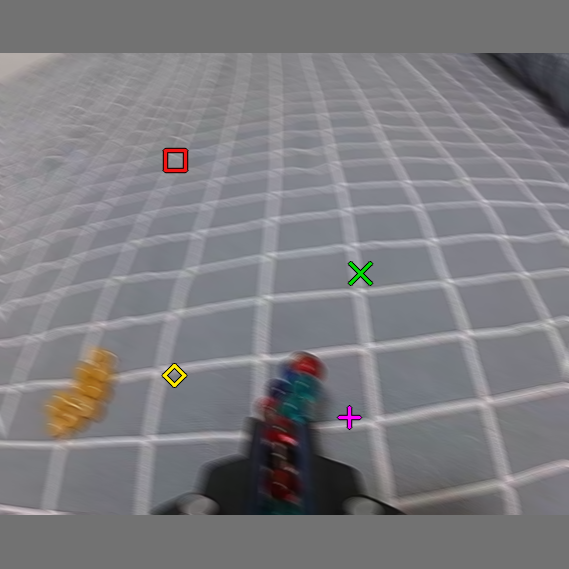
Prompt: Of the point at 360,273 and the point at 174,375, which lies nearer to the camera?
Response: point at 174,375

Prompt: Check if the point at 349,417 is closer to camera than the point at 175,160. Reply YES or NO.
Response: YES

